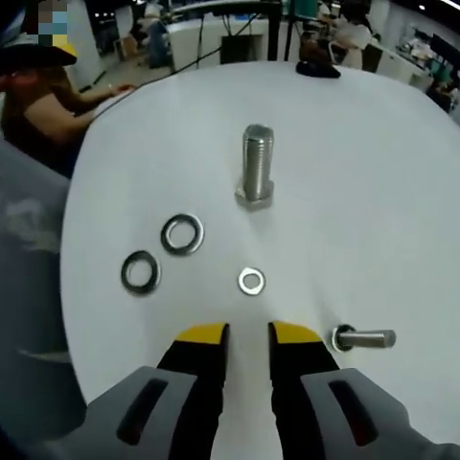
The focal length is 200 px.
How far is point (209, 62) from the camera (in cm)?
144.3
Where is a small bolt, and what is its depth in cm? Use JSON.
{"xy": [363, 337], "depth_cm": 8.6}
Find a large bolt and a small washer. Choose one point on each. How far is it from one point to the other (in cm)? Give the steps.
Large bolt: at (255, 168), depth ≈ 13.0 cm
Small washer: at (252, 280), depth ≈ 14.1 cm
Gap across the image ≈ 7.6 cm
Depth gap = 14.1 − 13.0 = 1.1 cm
Distance = √(gap across the image² + depth gap²) = √(7.6² + 1.1²) = 7.7 cm
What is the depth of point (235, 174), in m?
0.182
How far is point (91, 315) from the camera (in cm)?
12.6
